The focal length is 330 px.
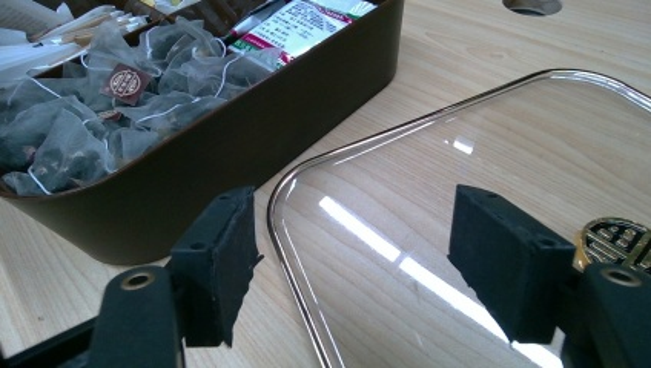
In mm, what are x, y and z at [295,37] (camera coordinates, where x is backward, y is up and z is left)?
(-203, 89, 18)

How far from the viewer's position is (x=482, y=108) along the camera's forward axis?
22.6cm

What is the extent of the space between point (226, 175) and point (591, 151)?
0.21 meters

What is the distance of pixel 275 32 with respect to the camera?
0.21 metres

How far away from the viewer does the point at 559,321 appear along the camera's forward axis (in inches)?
2.73

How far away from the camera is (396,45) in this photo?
0.751 ft

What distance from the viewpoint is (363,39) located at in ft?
0.64

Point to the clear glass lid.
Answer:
[492,167]

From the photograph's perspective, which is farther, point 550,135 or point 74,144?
point 550,135

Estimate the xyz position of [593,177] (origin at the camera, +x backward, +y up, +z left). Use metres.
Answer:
(-0.186, 0.004, -0.151)

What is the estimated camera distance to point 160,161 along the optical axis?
5.34 inches

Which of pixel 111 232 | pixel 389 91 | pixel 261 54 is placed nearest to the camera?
pixel 111 232

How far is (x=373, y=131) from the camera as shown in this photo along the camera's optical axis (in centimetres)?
22.1

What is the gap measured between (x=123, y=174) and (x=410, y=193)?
0.14 metres

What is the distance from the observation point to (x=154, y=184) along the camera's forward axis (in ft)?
0.46

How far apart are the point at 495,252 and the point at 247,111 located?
0.396 feet

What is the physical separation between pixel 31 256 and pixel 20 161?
0.182ft

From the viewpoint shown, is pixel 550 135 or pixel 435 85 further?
pixel 435 85
